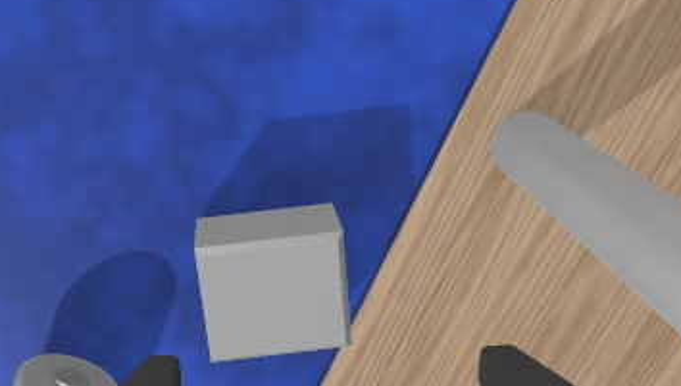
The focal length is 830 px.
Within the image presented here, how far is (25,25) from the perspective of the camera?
149 mm

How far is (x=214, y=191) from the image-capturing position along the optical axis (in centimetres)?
16.4

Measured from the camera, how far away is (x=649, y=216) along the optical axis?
0.768m

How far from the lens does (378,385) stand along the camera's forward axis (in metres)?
1.234
